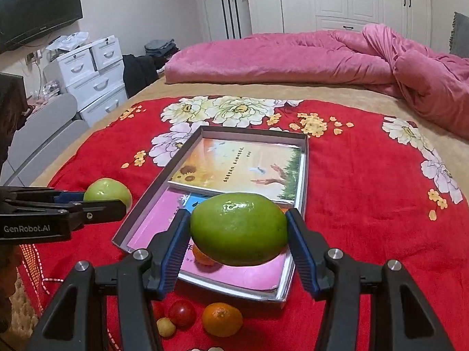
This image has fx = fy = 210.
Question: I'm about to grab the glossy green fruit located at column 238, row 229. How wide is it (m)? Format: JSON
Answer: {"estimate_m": 0.051}

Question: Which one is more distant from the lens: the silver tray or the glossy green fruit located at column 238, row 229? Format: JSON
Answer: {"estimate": "silver tray"}

